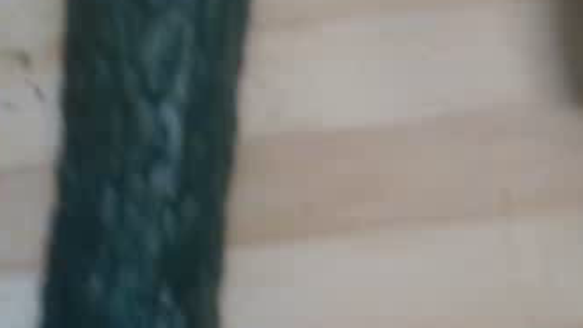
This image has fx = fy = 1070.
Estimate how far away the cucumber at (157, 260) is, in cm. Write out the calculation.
Physical size ≈ 3.3 cm
Endpoints: (48, 249), (222, 267)
Apparent size = sqrt((222 - 48)^2 + (267 - 249)^2) = 175 px
Depth = focal length * physical size / apparent size = 1070 * 3.3 / 175 = 20.2 cm
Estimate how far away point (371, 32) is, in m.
0.240
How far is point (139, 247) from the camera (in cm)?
20.0
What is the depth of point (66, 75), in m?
0.209
